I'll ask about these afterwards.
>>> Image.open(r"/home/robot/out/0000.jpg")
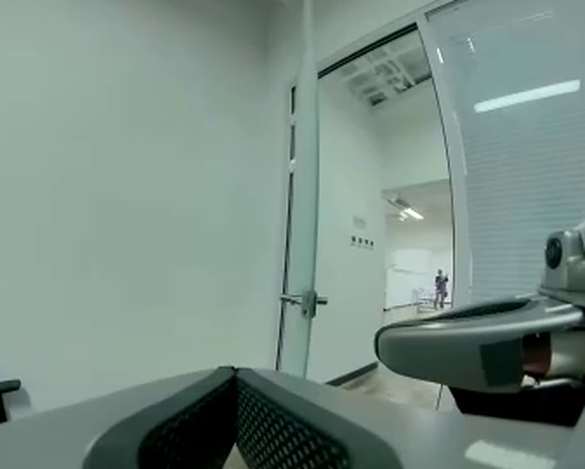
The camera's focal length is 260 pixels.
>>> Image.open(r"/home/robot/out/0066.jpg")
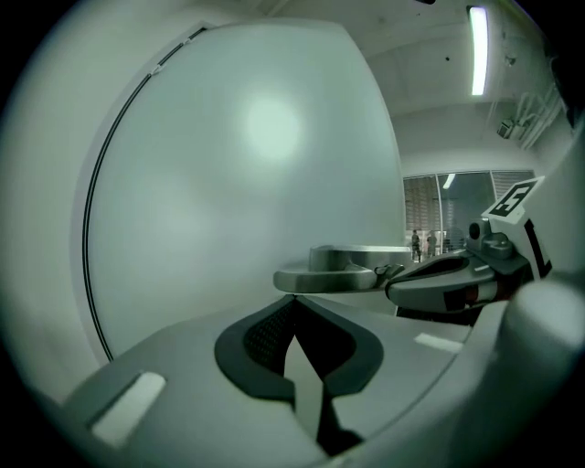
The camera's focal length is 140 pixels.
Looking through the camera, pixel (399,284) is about 0.1 m away.
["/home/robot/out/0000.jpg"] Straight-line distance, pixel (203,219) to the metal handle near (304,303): 0.9 m.
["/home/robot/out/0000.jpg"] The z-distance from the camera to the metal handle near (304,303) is 0.6 m.
